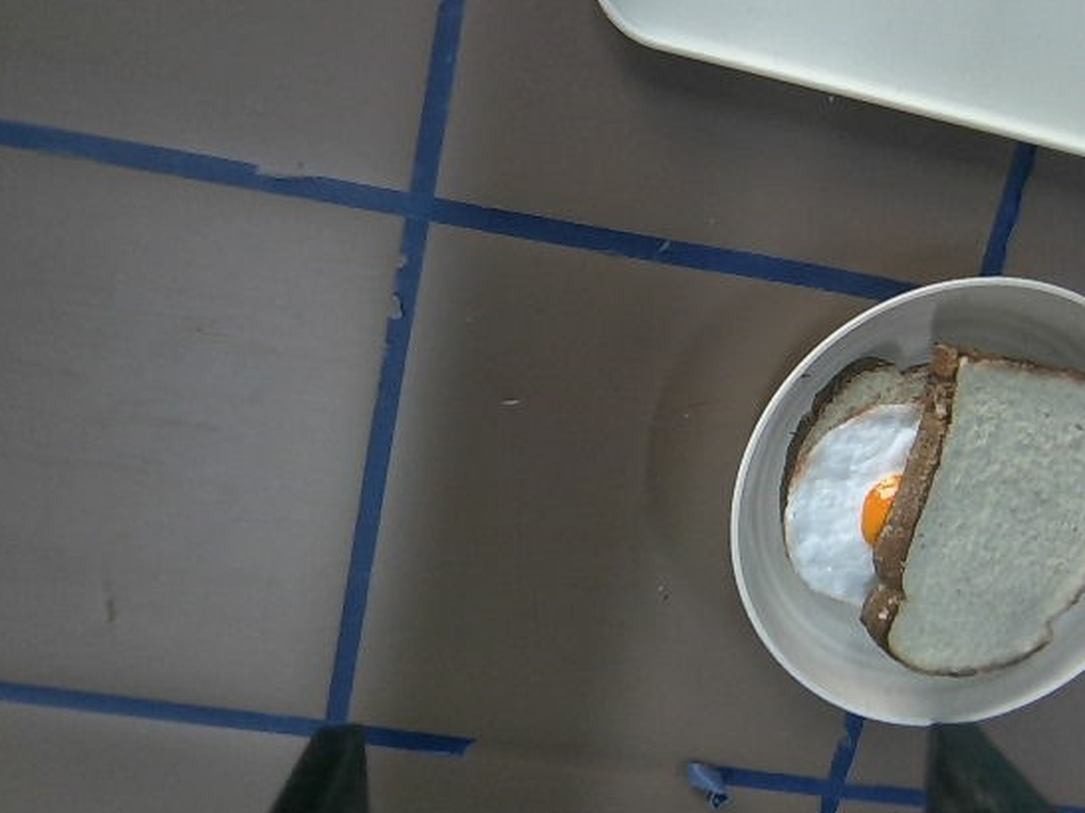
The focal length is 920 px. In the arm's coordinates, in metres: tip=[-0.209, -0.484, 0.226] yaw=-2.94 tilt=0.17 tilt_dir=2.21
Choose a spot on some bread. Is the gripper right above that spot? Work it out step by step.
Bread: at (1026, 464)
Going straight down, the gripper lands at: (553, 408)
Offset right in the picture ≈ 0.188 m
Offset up in the picture ≈ -0.019 m
Picture right, in the arm's axes = (cos(yaw), sin(yaw)) = (cos(-2.94), sin(-2.94)) = (-0.980, -0.200)
Picture up, in the arm's axes = (-sin(yaw), cos(yaw)) = (0.200, -0.980)
Move = offset right * picture right + offset up * picture up = 0.188 * (-0.980, -0.200) + (-0.019) * (0.200, -0.980) = (-0.188, -0.019) m
Goal = tip + move = (-0.209, -0.484) + (-0.188, -0.019) = (-0.397, -0.503) m
Distance to move = sqrt((-0.188)^2 + (-0.019)^2) = 0.189 m
Lined up (within 0.02 m)? 0.189 >= 0.02, so no
